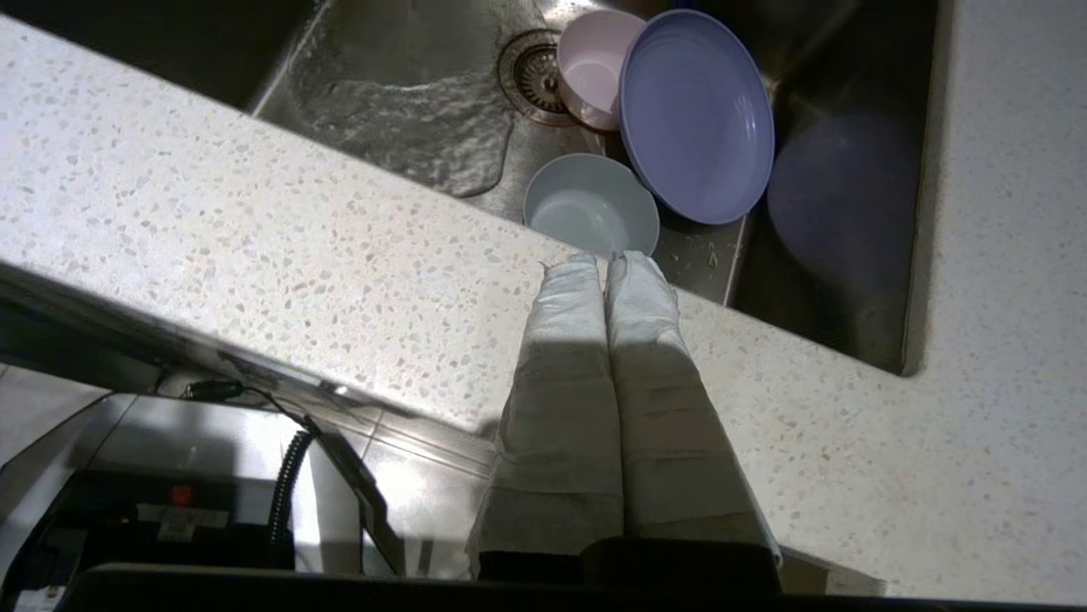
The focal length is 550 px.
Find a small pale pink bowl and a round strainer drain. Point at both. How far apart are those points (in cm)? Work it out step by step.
Small pale pink bowl: at (598, 36), depth ≈ 57.8 cm
Round strainer drain: at (526, 62), depth ≈ 56.9 cm
Gap in the image plane ≈ 8.2 cm
Depth gap = 57.8 - 56.9 = 0.9 cm
Distance = √(gap in the image plane² + depth gap²) = √(8.2² + 0.9²) = 8.2 cm
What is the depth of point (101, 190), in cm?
23.1
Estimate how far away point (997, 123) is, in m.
0.346
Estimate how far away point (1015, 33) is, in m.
0.381
